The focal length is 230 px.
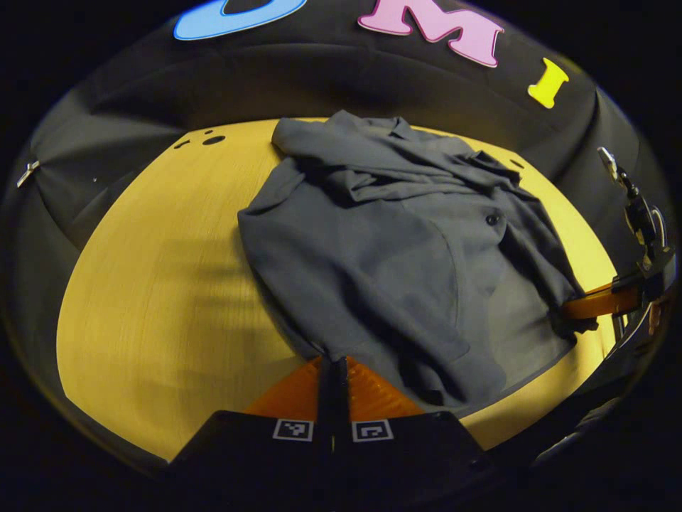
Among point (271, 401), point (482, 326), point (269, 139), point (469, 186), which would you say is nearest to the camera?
point (271, 401)

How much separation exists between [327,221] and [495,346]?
0.702 feet

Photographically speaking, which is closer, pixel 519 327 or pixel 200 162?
pixel 519 327

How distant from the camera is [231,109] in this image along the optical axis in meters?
0.418

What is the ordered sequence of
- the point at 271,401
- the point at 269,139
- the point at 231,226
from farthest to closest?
1. the point at 269,139
2. the point at 231,226
3. the point at 271,401

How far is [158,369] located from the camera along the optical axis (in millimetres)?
116

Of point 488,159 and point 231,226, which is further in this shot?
point 488,159

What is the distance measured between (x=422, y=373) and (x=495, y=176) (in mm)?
320

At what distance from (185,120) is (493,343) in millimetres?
791

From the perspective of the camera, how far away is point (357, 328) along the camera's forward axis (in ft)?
0.516

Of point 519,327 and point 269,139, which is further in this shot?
point 269,139

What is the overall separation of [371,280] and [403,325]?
0.046 metres

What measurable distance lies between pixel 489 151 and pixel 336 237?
2.127 feet

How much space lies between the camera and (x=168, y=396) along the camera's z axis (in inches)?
4.07

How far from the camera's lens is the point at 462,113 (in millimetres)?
453

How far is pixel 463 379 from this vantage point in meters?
0.122

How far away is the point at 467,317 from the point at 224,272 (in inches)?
8.52

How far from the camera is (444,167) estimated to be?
278 millimetres

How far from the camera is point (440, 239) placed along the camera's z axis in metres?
0.206

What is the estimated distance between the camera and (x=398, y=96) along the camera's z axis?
1.375ft

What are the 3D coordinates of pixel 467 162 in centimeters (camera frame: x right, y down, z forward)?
(23.1, -19.3, 33.4)

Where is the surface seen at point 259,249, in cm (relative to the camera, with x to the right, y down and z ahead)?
(-7.2, -0.7, 19.2)

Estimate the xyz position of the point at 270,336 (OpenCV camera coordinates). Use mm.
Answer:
(-52, 68, 153)
